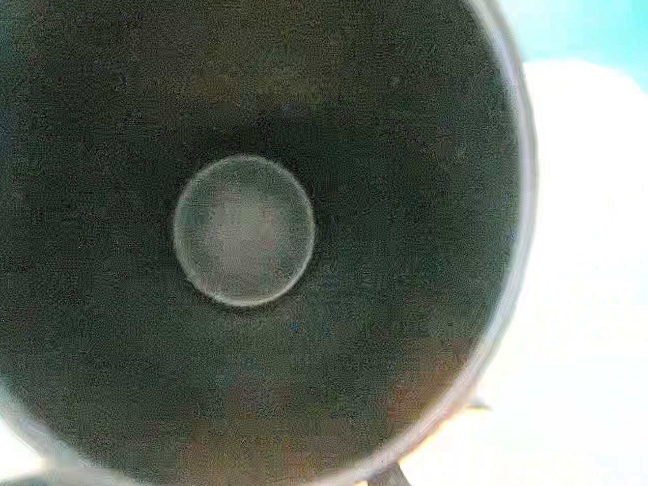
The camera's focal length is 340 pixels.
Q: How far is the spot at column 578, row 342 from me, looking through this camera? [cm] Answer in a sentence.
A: The depth of the spot at column 578, row 342 is 18.2 cm.
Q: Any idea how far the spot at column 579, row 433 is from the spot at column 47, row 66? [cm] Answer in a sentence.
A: Measured in 3D, the distance from the spot at column 579, row 433 to the spot at column 47, row 66 is 24.2 cm.
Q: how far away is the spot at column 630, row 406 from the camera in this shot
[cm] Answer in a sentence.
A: The estimated depth of the spot at column 630, row 406 from the camera is 18.9 cm.
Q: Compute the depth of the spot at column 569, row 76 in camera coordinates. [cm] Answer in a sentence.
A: In this image, the depth of the spot at column 569, row 76 is roughly 17.7 cm.
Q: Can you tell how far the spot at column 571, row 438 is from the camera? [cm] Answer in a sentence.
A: In this image, the depth of the spot at column 571, row 438 is roughly 18.3 cm.
